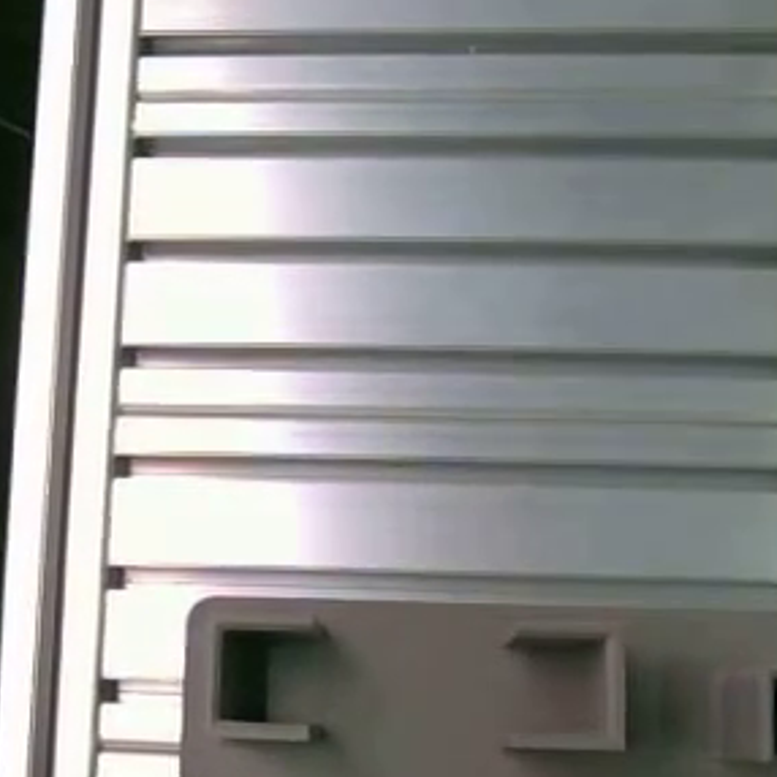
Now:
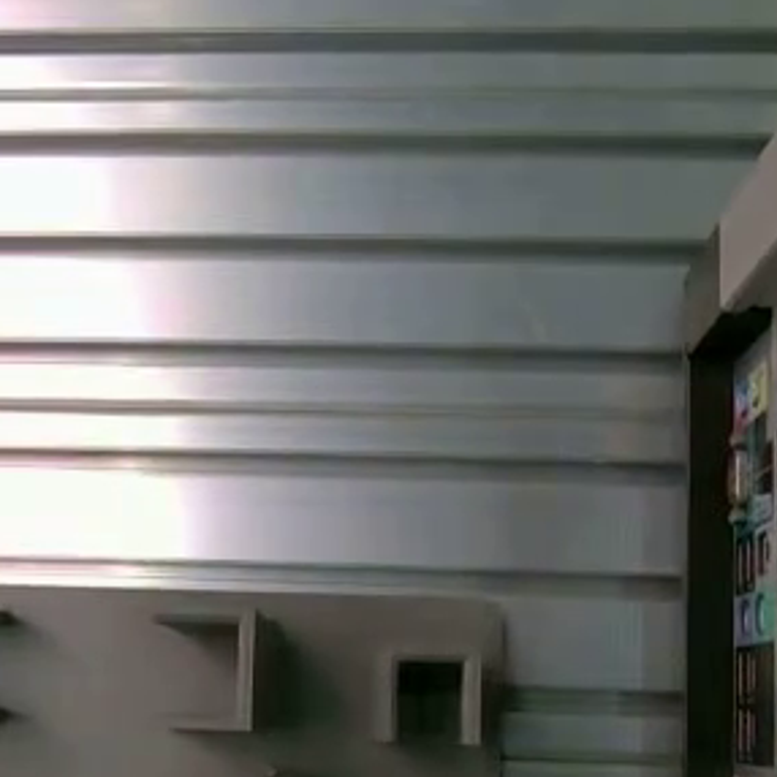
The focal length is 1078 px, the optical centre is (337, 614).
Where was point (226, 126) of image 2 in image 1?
[533, 128]
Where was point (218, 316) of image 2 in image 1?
[522, 323]
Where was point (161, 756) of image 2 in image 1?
[490, 775]
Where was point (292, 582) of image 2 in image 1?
[615, 596]
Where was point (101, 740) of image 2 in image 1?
[427, 758]
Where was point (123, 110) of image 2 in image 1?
[425, 110]
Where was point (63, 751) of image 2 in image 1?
[387, 770]
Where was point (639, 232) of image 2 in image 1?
out of view
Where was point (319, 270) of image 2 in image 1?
[634, 275]
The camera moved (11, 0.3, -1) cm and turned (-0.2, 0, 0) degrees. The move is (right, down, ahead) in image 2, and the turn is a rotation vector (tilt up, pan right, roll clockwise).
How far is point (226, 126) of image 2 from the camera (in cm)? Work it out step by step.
In image 1: (533, 128)
Lens distortion: small
Corrected for the turn = (533, 128) rotated by (0.2, 0, 0) degrees = (533, 123)
Parallax in x = 533 − 226 = 307 px
Pixels from centre = 533 − 337 = 196 px
Depth = (focal length × move right − pixels from centre × move ahead) / parallax = (1078 × 11 − 196 × (-1)) / 307 = (11858 − (-196)) / 307 = 12054 / 307 = 39.3 cm
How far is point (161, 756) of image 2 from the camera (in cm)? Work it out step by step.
In image 1: (490, 775)
Lens distortion: small
Corrected for the turn = (490, 775) rotated by (0.2, 0, 0) degrees = (490, 771)
Parallax in x = 490 − 161 = 329 px
Pixels from centre = 490 − 337 = 153 px
Depth = (focal length × move right − pixels from centre × move ahead) / parallax = (1078 × 11 − 153 × (-1)) / 329 = (11858 − (-153)) / 329 = 12011 / 329 = 36.5 cm
